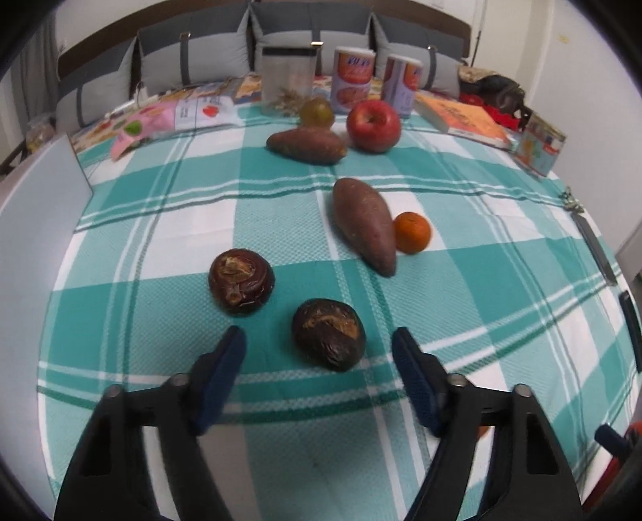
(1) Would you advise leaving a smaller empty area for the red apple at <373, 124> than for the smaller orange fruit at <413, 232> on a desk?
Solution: no
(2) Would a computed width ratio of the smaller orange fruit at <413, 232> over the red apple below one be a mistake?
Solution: no
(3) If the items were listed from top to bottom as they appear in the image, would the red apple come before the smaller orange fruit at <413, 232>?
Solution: yes
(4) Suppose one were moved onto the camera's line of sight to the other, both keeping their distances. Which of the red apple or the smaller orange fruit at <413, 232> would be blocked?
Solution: the red apple
